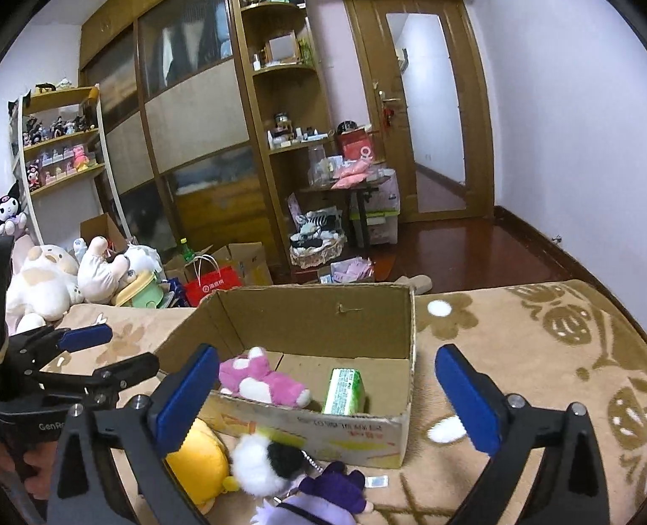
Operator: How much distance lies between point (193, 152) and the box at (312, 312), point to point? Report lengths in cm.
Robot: Looks like 131.5 cm.
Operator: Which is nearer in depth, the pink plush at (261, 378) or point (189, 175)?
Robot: The pink plush at (261, 378) is the nearer one.
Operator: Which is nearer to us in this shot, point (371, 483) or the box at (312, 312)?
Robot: Should be point (371, 483).
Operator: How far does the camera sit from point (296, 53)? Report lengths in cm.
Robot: Depth: 106.5 cm.
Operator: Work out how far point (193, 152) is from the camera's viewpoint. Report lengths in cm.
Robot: That's 119.4 cm.
